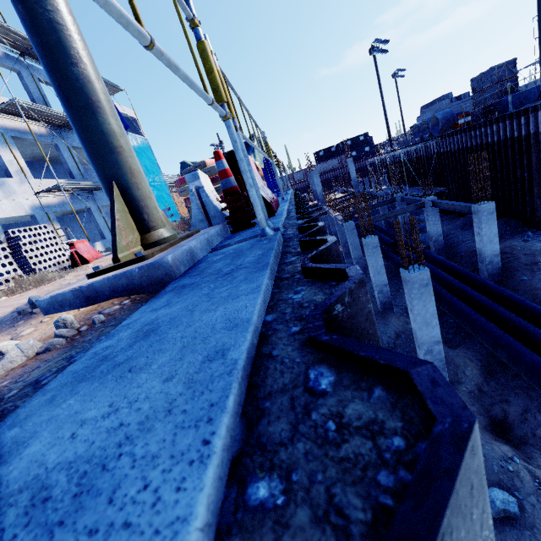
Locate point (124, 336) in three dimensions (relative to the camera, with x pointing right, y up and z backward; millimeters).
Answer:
(-489, -223, -908)

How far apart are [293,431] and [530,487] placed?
30.7ft

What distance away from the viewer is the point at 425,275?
309 inches

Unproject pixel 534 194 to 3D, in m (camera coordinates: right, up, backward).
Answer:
(13.91, 3.98, -14.24)

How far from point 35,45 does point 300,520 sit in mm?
2895

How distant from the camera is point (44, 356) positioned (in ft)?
3.70

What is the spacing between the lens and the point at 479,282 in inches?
450

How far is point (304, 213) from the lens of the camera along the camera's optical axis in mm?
2592

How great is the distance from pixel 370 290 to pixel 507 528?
12400mm

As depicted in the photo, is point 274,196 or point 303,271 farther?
point 274,196

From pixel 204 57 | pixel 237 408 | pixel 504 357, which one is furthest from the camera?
pixel 504 357

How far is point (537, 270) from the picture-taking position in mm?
11859

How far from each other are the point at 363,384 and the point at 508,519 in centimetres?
864

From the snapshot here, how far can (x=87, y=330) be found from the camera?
1.29 meters

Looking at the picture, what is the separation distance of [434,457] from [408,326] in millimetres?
14455

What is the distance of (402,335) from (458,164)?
15.4 meters

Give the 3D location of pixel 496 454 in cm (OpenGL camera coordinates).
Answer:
(569, -463, -681)

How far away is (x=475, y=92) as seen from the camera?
17609mm

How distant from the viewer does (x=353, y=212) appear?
72.7 feet

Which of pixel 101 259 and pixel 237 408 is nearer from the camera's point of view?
pixel 237 408

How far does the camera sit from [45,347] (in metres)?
1.18

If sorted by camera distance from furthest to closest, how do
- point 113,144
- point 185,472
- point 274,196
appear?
point 274,196, point 113,144, point 185,472

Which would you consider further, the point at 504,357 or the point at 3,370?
the point at 504,357
